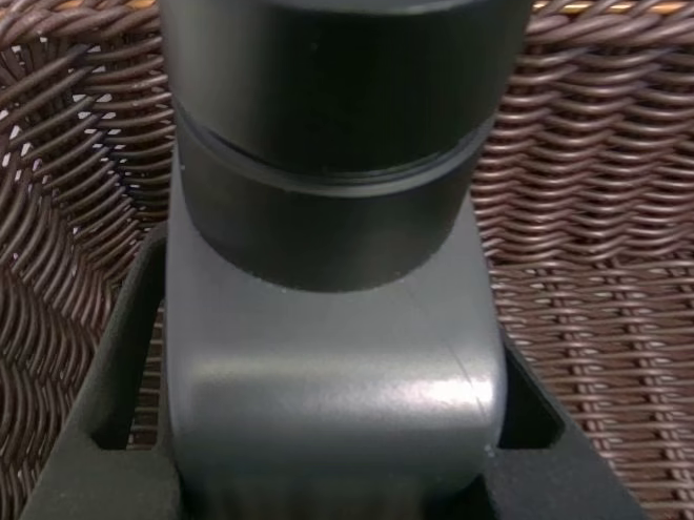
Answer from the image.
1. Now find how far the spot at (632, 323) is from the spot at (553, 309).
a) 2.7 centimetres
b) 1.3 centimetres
a
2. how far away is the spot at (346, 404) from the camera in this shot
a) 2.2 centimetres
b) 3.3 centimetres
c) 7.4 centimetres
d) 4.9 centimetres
c
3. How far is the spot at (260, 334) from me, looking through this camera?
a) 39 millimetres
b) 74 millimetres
b
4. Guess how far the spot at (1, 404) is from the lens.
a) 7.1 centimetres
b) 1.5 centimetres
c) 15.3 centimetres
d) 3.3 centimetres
c
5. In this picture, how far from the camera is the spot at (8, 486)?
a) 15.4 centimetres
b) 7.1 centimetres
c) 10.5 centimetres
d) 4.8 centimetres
a
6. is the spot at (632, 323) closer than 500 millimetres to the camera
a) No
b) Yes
b
